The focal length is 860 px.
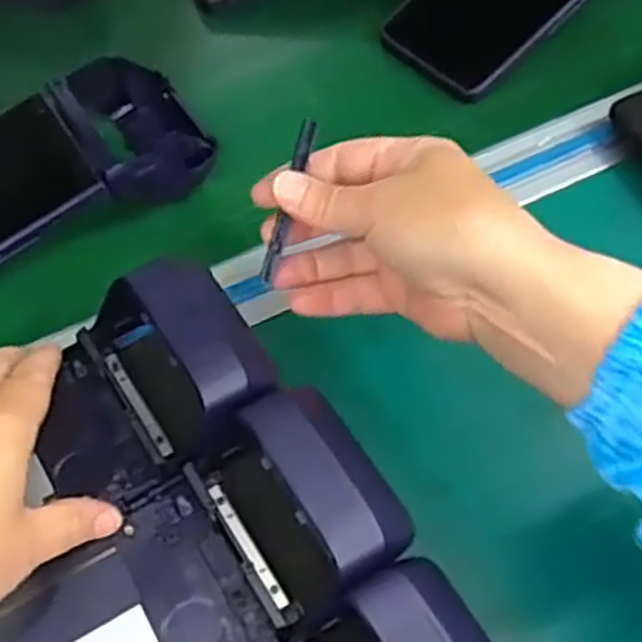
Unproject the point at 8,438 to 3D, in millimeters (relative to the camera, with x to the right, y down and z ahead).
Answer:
(-110, 41, 296)

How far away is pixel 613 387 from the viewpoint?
299 mm

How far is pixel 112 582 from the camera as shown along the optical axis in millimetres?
347

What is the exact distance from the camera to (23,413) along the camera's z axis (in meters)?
0.311

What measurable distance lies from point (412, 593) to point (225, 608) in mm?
81

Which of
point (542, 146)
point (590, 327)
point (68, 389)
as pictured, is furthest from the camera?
point (542, 146)

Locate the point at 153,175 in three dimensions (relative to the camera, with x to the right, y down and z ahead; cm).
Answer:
(-8.6, -7.5, 44.0)

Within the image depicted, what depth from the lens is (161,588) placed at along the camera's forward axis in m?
0.344

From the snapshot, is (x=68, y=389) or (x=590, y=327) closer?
(x=590, y=327)

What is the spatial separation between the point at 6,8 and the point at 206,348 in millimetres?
332

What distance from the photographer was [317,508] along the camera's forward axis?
12.54 inches

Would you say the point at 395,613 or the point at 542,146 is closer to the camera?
the point at 395,613

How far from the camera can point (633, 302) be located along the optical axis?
0.297m

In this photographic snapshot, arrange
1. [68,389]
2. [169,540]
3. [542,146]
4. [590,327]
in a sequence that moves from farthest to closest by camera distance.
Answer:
[542,146] → [68,389] → [169,540] → [590,327]

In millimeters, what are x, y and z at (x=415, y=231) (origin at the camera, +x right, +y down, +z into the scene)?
(34, -33, 321)

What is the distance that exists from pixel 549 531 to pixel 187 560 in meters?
0.164

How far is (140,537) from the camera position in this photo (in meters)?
0.353

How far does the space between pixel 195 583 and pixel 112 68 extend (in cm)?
29.4

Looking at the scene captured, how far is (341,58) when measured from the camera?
21.62 inches

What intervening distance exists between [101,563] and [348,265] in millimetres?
169

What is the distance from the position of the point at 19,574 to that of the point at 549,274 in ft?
0.689

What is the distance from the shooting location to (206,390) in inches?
13.50

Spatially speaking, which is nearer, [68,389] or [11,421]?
[11,421]
